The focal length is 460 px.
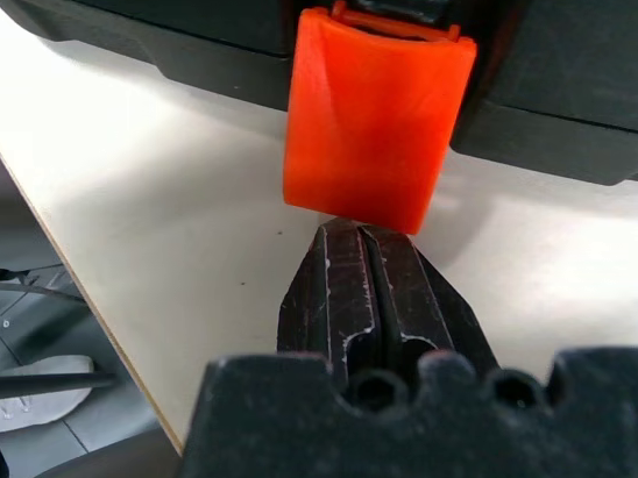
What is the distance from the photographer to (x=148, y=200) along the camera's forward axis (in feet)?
0.38

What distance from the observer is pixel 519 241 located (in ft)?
0.35

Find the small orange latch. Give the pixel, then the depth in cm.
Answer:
(375, 115), 7.7 cm

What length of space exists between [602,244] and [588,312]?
0.054 feet

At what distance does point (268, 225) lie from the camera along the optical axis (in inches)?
4.37

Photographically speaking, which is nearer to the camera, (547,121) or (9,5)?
(547,121)

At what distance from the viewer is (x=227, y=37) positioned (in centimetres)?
8.2

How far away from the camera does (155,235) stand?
0.11 meters

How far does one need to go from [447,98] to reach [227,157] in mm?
63

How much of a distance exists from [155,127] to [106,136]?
1.3cm

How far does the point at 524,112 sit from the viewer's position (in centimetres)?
7.8

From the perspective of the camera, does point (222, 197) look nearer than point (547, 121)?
No

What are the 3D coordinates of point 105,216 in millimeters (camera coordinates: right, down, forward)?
(-53, -6, 116)

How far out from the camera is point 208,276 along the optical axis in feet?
0.36

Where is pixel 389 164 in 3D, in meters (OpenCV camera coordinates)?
(0.013, -0.014, 0.085)

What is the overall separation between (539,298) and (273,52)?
7.7 centimetres

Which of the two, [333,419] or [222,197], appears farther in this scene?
[222,197]

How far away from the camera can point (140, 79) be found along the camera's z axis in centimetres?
12.9
